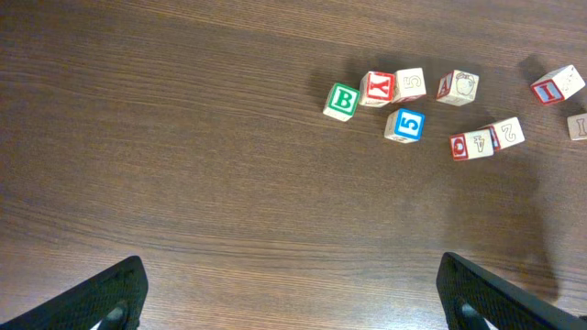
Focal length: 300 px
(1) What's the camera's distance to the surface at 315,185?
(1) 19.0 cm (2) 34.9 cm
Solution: 2
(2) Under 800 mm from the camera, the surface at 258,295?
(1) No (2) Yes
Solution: 2
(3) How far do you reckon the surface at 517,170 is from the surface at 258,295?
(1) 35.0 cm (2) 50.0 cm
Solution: 1
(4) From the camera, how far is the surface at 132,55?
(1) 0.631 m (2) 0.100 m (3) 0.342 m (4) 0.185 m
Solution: 3
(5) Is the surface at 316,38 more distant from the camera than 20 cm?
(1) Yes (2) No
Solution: 1
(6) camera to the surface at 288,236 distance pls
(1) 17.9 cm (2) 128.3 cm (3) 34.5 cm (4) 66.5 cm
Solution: 3
